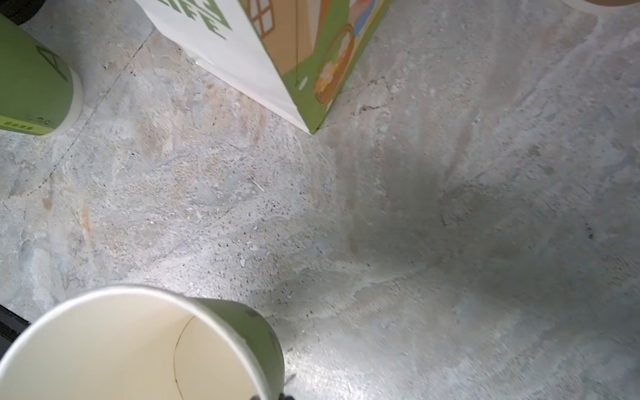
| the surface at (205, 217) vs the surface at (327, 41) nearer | the surface at (327, 41) |
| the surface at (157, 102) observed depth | 263 mm |
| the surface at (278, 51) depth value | 142 mm |
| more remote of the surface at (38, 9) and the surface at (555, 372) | the surface at (38, 9) |
